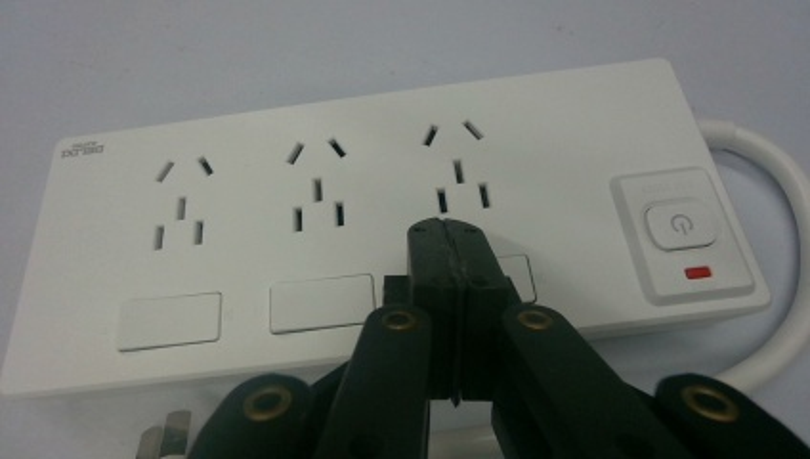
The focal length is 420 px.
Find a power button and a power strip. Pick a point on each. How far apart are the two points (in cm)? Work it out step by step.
Power button: pixel (682, 226), depth ≈ 11.5 cm
Power strip: pixel (224, 224), depth ≈ 12.8 cm
Gap in the image plane ≈ 13.4 cm
Depth gap = 12.8 - 11.5 = 1.3 cm
Straight-line distance = √(gap in the image plane² + depth gap²) = √(13.4² + 1.3²) = 13.5 cm
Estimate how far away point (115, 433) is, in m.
0.132
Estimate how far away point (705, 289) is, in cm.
10.9
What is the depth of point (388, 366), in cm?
6.2
